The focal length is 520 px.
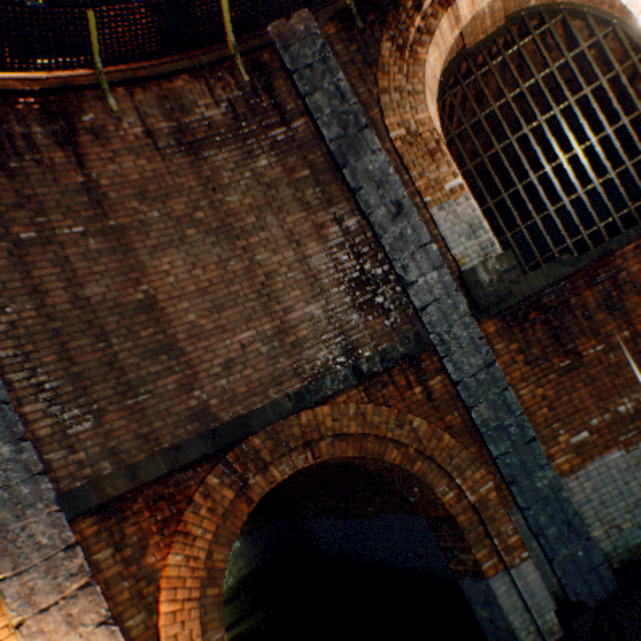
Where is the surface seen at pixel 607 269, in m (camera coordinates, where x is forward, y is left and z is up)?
(6.85, -4.02, 0.70)

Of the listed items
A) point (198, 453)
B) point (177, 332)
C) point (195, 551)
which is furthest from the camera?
point (177, 332)

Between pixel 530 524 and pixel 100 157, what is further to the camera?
pixel 100 157

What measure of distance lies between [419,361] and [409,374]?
23 cm

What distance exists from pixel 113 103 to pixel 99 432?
4.37m

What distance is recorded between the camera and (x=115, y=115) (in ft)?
24.7

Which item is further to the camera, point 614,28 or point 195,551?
point 614,28

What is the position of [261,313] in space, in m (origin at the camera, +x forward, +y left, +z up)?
(7.07, 0.74, 0.06)

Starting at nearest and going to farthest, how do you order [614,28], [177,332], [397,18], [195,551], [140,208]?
[195,551], [177,332], [140,208], [397,18], [614,28]

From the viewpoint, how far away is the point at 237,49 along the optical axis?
7.87 m

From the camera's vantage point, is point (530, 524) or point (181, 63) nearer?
point (530, 524)

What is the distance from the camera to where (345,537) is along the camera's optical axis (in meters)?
13.5

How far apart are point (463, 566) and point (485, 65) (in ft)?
32.4

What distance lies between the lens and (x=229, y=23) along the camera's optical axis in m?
7.63

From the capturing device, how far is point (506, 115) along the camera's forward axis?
13.8 metres

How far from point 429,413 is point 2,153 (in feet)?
19.9

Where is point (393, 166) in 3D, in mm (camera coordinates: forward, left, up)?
(7719, -1115, 2202)

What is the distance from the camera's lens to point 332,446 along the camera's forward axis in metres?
6.69

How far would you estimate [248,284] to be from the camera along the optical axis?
717cm

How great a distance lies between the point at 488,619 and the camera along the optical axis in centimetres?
679

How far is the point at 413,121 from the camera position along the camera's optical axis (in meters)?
7.65

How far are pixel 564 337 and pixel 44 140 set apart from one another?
7.18m

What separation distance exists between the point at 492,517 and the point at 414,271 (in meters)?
3.56
